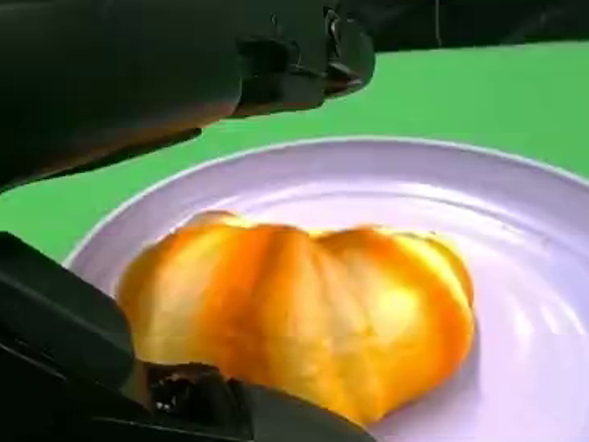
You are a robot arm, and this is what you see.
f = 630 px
1. Which one is deeper in the image, point (578, 68) or point (344, 218)?
point (578, 68)
2. Give the depth of the roll near (301, 314) relative to the camera. Answer in centimeters. Number only. If something is missing from the image, reply "unknown".
14.5
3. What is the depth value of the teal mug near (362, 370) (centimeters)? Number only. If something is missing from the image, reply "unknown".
unknown
